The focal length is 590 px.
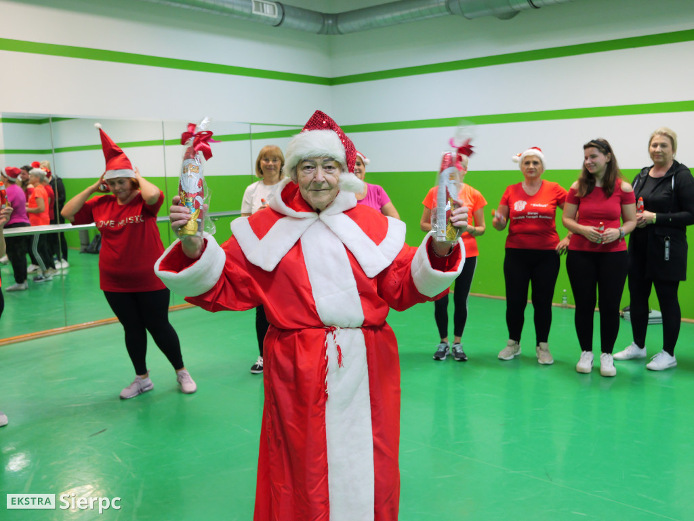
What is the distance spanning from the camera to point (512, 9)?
20.4 ft

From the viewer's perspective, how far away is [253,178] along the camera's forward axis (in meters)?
7.35

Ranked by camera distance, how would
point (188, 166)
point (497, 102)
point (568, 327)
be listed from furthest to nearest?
point (497, 102) → point (568, 327) → point (188, 166)

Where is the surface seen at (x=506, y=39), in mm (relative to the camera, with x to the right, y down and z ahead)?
(1844, -2549, 6812)

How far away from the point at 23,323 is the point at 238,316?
204 centimetres

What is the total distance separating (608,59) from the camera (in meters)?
6.12

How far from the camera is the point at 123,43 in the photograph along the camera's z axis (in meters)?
6.36

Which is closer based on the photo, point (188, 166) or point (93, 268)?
point (188, 166)

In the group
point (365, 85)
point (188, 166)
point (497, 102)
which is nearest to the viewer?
point (188, 166)

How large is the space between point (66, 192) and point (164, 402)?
8.82 feet

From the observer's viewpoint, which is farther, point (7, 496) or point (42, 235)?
point (42, 235)

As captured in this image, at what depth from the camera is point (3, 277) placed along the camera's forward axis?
5.35 metres

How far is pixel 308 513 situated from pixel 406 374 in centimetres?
261

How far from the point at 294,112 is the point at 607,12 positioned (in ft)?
13.5

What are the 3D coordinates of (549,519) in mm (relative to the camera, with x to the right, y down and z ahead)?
(882, 1131, 2572)

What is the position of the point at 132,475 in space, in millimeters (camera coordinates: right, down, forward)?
(-1098, 1098, 3020)

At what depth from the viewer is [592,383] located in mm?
4184

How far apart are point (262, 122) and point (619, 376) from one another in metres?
5.42

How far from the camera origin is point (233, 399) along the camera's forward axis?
4.00 metres

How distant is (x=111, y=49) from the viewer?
20.6 feet

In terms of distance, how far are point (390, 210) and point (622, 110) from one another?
330 cm

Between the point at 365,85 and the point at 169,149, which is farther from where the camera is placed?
the point at 365,85

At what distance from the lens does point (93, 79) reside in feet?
20.1
